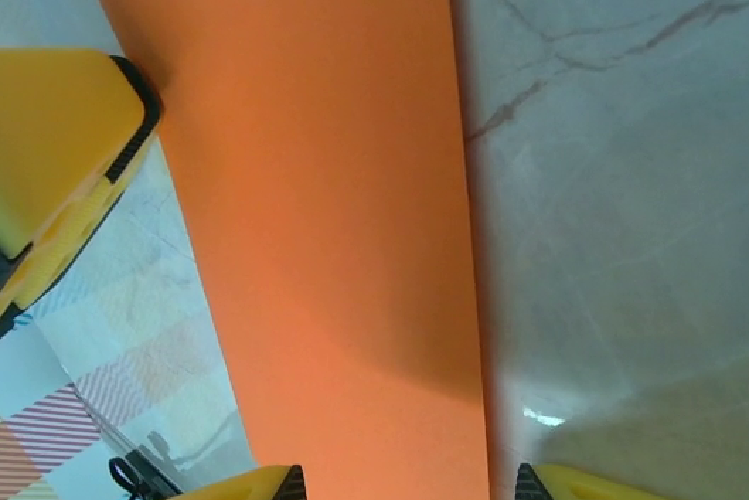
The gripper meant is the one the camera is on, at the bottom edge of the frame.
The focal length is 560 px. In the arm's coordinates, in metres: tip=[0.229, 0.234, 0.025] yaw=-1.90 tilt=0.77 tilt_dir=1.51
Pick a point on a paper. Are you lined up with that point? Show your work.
Paper: at (323, 224)
Spot straight below the gripper: (467, 435)
Offset right in the image ≈ -0.035 m
Offset up in the image ≈ 0.031 m
Image right, in the arm's axes = (cos(yaw), sin(yaw)) = (cos(-1.90), sin(-1.90)) = (-0.323, -0.946)
Image up, in the arm's axes = (-sin(yaw), cos(yaw)) = (0.946, -0.323)
Move = offset right × image right + offset up × image up = -0.035 × (-0.323, -0.946) + 0.031 × (0.946, -0.323) = (0.041, 0.023) m
New position = tip + move = (0.229, 0.234) + (0.041, 0.023) = (0.270, 0.257) m
Distance to move = √(0.041² + 0.023²) = 0.047 m
Lined up (within 0.02 m)? 0.047 ≥ 0.02, so no
